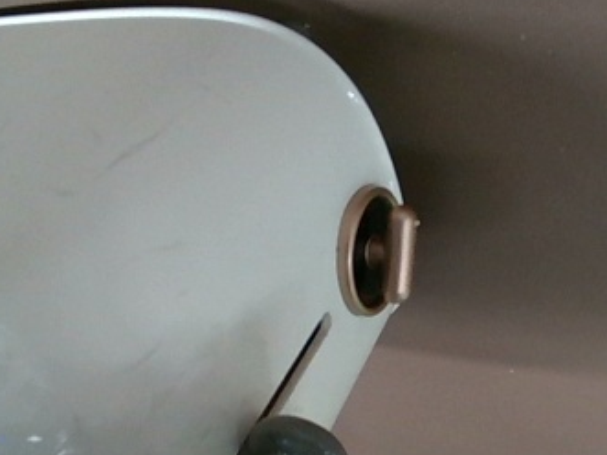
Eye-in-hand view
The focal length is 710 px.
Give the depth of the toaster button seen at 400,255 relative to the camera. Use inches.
About 8.2 inches
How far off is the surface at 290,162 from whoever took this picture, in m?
About 0.188 meters
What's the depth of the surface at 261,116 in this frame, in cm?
About 18.9 centimeters
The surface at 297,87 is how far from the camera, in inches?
About 7.9 inches
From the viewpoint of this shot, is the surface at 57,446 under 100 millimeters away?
Nope
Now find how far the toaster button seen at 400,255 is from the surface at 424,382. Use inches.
About 5.1 inches
